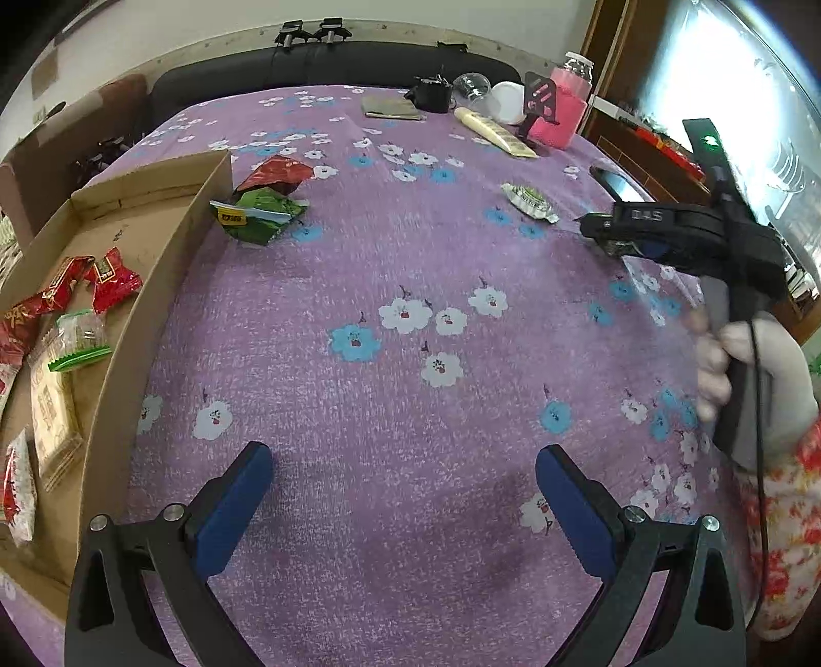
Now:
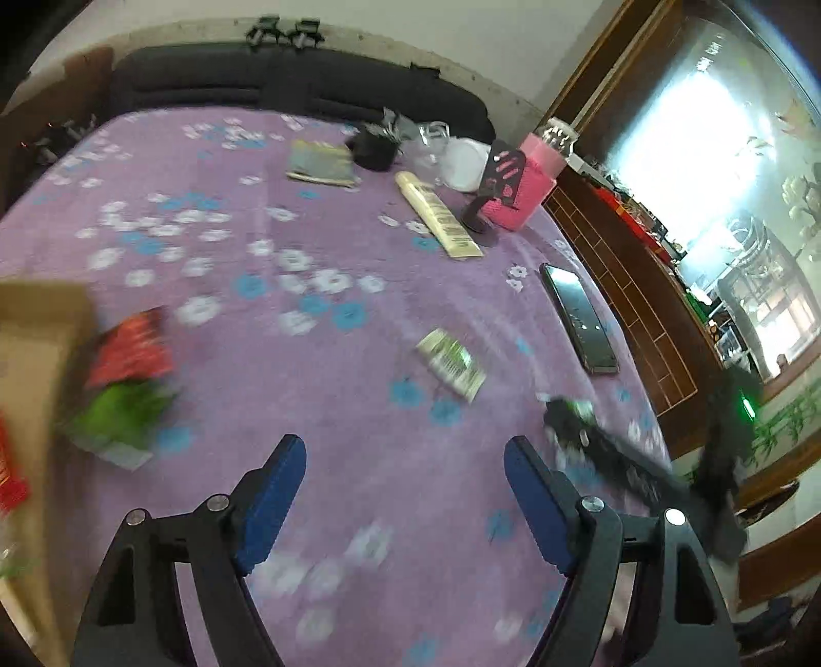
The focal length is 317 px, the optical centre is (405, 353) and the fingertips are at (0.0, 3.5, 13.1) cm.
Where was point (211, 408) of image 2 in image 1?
[339, 216]
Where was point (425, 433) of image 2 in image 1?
[518, 239]
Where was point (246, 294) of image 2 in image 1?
[356, 164]
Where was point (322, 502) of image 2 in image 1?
[442, 264]
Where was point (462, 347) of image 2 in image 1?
[534, 190]
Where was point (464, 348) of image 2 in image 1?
[536, 191]
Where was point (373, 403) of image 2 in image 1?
[472, 217]
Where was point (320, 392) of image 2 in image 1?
[429, 209]
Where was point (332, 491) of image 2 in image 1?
[450, 259]
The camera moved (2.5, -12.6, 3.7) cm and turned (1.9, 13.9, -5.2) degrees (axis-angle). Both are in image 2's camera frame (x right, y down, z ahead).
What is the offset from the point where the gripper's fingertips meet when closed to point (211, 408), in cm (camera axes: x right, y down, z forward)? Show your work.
Same point in image 1: (339, 216)
Lens distortion: too large to triangulate
Depth ≈ 15.1 cm
Right of the camera ≈ -10.9 cm
Down from the camera ≈ 3.1 cm
Offset = (right, down, depth) − fingertips = (-10.9, 3.1, 15.1) − (0.0, 3.5, 13.1) = (-10.9, -0.4, 2.0) cm
If I closed now, would that point be between the fingertips? no
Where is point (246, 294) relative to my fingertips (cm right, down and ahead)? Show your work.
Same point in image 1: (356, 164)
Lens distortion: too large to triangulate
Depth ≈ 19.7 cm
Right of the camera ≈ -11.1 cm
Down from the camera ≈ -4.1 cm
Offset = (right, down, depth) − fingertips = (-11.1, -4.1, 19.7) − (0.0, 3.5, 13.1) = (-11.1, -7.6, 6.6) cm
If I closed now, would that point be between the fingertips? no
